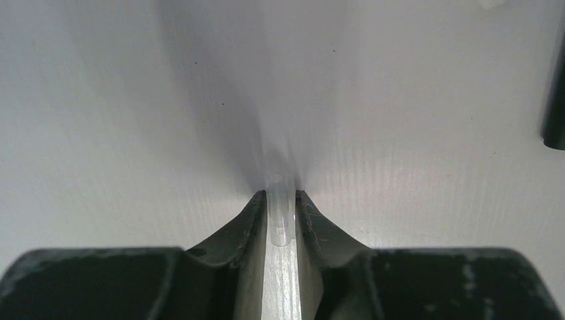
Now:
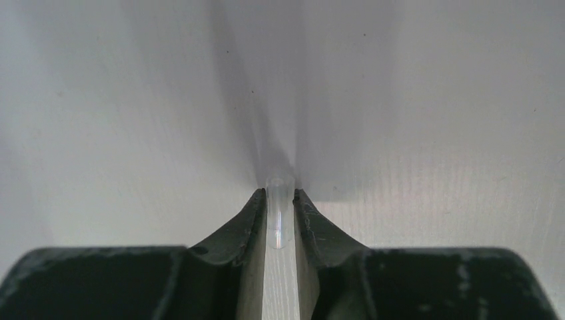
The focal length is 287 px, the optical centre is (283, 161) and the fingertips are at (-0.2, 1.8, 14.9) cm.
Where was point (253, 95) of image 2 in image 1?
[224, 107]
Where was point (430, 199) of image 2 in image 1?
[390, 197]
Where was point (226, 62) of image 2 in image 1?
[195, 73]
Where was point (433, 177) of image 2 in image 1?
[393, 179]
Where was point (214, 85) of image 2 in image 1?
[182, 97]
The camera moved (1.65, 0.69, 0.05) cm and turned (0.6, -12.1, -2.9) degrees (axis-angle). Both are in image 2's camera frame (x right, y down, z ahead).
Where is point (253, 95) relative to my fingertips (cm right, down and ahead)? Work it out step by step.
In image 1: (224, 107)
Lens distortion: small
Without the rotation = (224, 107) rotated by (-0.6, 12.1, 2.9) degrees = (288, 110)
Disparity in x = 288 − 253 = 35 px
Pixels from centre = 288 − 283 = 5 px
Depth = (focal length × move right − pixels from centre × move ahead) ÷ disparity = (287 × 1.65 − 5 × 0.05) ÷ 35 = (473.55 − 0.25) ÷ 35 = 473.3 ÷ 35 = 13.5 cm
Right of the camera = (x − centre x) × depth ÷ focal length = (253 − 283) × 13.5 ÷ 287 = -1.4 cm
Down from the camera = (y − centre y) × depth ÷ focal length = (95 − 161) × 13.5 ÷ 287 = -3.1 cm
Offset = (right, down, depth) − fingertips = (-1.4, -3.1, 13.5) − (-0.2, 1.8, 14.9) = (-1.2, -4.9, -1.4) cm
Between the fingers? no
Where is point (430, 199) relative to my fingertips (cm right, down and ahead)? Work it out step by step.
In image 1: (390, 197)
Lens distortion: small
Without the rotation = (390, 197) rotated by (-0.6, 12.1, 2.9) degrees = (464, 212)
Disparity in x = 464 − 430 = 34 px
Pixels from centre = 464 − 283 = 181 px
Depth = (focal length × move right − pixels from centre × move ahead) ÷ disparity = (287 × 1.65 − 181 × 0.05) ÷ 34 = (473.55 − 9.05) ÷ 34 = 464.5 ÷ 34 = 13.7 cm
Right of the camera = (x − centre x) × depth ÷ focal length = (430 − 283) × 13.7 ÷ 287 = 7.0 cm
Down from the camera = (y − centre y) × depth ÷ focal length = (199 − 161) × 13.7 ÷ 287 = 1.8 cm
Offset = (right, down, depth) − fingertips = (7.0, 1.8, 13.7) − (-0.2, 1.8, 14.9) = (7.2, 0.0, -1.2) cm
Between the fingers? no
